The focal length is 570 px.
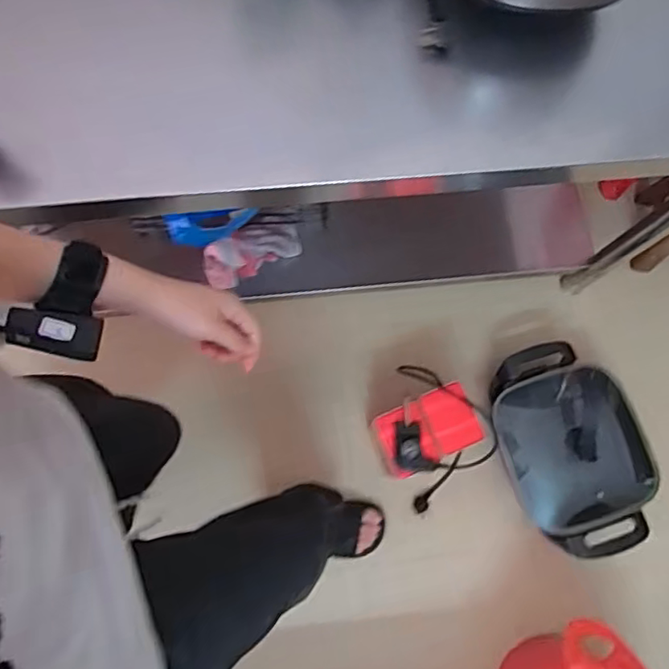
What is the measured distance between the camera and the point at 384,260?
1232 mm

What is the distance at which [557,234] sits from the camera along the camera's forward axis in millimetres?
1581

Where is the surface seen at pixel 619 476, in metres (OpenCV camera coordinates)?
(0.600, 0.290, 1.232)

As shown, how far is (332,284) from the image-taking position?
1239 millimetres

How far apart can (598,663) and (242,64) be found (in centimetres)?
115.9

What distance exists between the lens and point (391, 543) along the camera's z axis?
129.3 centimetres

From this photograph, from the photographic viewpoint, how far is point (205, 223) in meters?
1.070

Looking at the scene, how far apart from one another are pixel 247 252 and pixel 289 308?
0.163m

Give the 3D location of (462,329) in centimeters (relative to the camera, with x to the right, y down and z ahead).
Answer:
(29.9, -2.0, 132.6)

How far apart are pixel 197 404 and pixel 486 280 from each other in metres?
0.697

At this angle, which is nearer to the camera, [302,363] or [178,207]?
[178,207]

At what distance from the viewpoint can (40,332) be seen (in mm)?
451

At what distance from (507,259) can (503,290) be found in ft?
0.504

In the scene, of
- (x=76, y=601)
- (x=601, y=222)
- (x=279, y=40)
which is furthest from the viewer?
(x=601, y=222)

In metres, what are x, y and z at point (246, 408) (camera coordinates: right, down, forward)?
(-0.192, 0.153, 1.277)

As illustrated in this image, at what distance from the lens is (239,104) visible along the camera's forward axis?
95.5 centimetres

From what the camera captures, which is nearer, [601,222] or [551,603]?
[551,603]

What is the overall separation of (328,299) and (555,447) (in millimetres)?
590

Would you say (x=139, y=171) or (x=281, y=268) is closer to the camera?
(x=139, y=171)

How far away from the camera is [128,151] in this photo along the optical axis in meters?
0.992

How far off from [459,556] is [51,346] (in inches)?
40.98

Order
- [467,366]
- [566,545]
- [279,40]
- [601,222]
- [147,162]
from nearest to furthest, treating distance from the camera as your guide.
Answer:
[279,40], [147,162], [566,545], [467,366], [601,222]

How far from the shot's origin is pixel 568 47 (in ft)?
2.466
